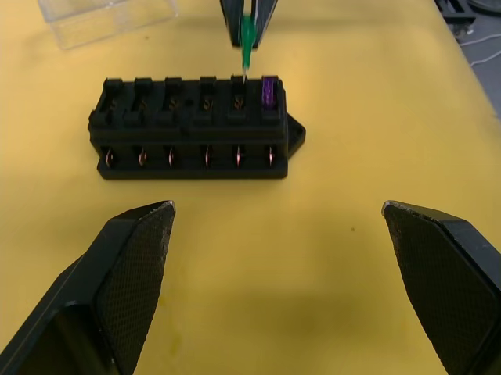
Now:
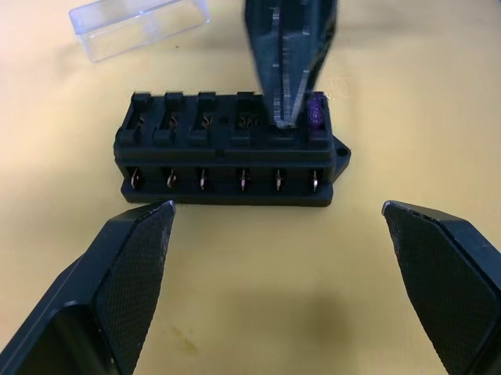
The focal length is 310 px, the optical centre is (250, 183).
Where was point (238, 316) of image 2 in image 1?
[203, 272]
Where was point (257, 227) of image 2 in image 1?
[220, 199]
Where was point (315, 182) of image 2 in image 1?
[271, 157]
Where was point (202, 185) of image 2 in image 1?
[170, 162]
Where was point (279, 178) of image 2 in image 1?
[238, 154]
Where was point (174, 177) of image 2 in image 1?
[145, 155]
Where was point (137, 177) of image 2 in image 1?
[111, 156]
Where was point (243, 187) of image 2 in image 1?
[206, 163]
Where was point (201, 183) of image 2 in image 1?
[169, 160]
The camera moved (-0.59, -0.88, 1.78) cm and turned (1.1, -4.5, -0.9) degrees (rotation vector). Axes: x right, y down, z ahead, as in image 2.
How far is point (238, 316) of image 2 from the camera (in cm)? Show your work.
Match in image 1: (203, 272)
Lens distortion: small
Without the rotation = (203, 272) rotated by (-1.1, 4.5, 0.9) degrees = (226, 277)
Shift in y = 277 - 316 = -39 px
Pixels from centre = 277 - 183 = 94 px
Depth = (focal length * move down - pixels from centre * move ahead) / shift = (310 * (-0.88) - 94 * 1.78) / (-39) = (-272.8 - 167.32) / (-39) = -440.12 / (-39) = 11.3 cm
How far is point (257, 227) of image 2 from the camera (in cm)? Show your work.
Match in image 1: (220, 199)
Lens distortion: small
Without the rotation = (220, 199) rotated by (-1.1, 4.5, 0.9) degrees = (244, 205)
Shift in y = 205 - 227 = -22 px
Pixels from centre = 205 - 183 = 22 px
Depth = (focal length * move down - pixels from centre * move ahead) / shift = (310 * (-0.88) - 22 * 1.78) / (-22) = (-272.8 - 39.16) / (-22) = -311.96 / (-22) = 14.2 cm
